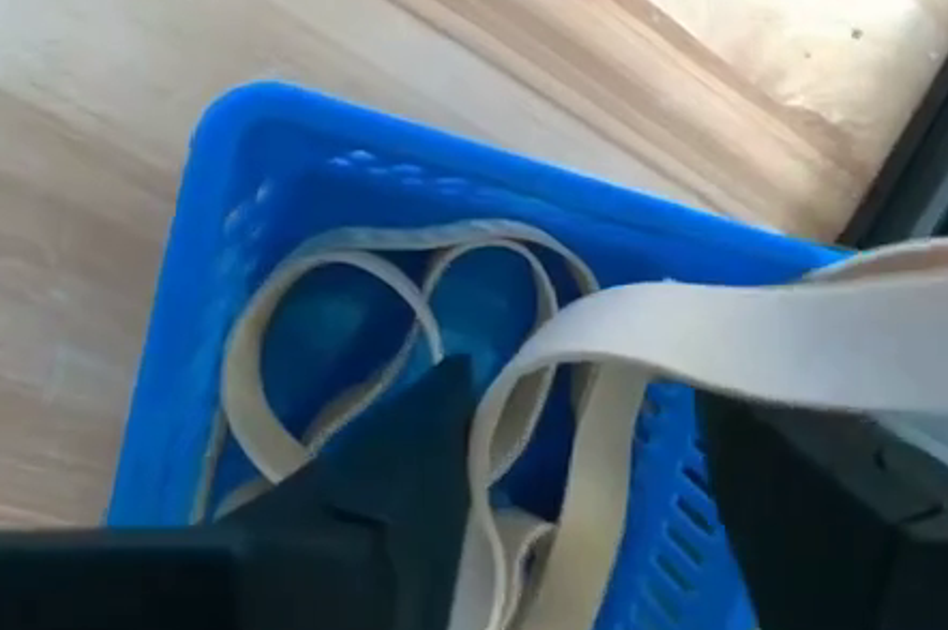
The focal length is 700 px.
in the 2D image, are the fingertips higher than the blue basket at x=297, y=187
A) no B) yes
A
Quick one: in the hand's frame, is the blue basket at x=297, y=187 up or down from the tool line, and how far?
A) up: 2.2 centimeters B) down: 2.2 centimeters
A
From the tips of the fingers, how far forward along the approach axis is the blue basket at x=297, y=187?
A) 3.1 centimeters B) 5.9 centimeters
A
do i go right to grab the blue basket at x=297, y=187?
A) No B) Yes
A
